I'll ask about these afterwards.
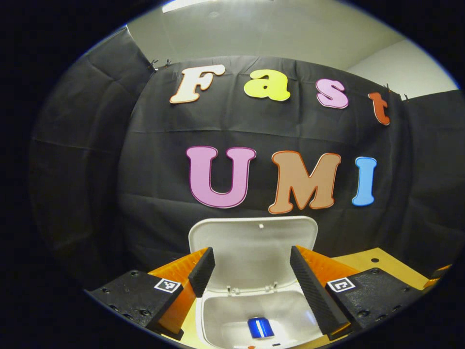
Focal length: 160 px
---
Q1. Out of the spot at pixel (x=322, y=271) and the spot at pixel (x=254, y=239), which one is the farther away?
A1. The spot at pixel (x=254, y=239) is further away.

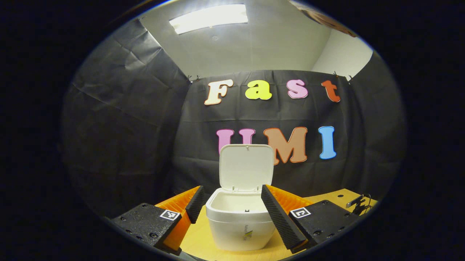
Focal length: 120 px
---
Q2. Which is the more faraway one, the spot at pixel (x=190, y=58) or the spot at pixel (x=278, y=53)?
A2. The spot at pixel (x=190, y=58) is further away.

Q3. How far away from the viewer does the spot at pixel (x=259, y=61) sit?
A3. Its depth is about 166.7 cm.

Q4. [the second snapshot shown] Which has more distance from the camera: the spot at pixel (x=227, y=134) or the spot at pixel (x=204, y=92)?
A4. The spot at pixel (x=204, y=92) lies farther out.

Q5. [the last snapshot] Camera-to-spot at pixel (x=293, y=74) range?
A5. Its depth is about 83.3 cm.

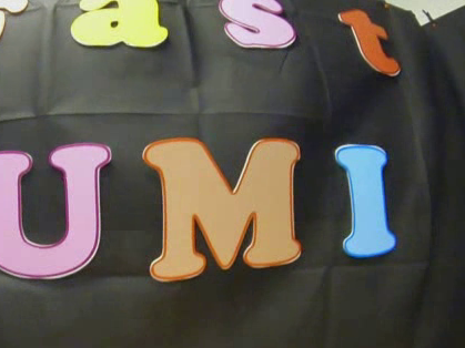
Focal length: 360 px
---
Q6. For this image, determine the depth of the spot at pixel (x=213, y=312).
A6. Approximately 65.8 cm.

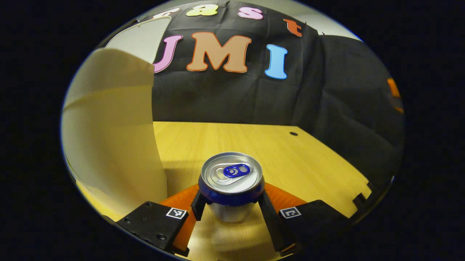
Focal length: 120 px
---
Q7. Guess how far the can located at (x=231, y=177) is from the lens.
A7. Depth: 10.1 cm.

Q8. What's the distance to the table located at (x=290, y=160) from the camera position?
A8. Estimated at 37.1 cm.

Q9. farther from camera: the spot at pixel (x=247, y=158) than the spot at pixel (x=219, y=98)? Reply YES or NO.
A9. NO

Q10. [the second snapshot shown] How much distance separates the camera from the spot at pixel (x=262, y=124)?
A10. 82.0 cm or so.

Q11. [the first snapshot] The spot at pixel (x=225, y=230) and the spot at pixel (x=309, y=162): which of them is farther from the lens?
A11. The farther one is the spot at pixel (x=309, y=162).

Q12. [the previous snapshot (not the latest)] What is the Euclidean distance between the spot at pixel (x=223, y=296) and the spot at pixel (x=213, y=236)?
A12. Somewhere around 14.0 cm.

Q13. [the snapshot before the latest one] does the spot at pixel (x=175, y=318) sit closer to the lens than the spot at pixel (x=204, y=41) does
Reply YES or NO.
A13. YES

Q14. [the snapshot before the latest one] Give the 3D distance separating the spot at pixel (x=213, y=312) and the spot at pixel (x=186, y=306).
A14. About 5.9 cm.

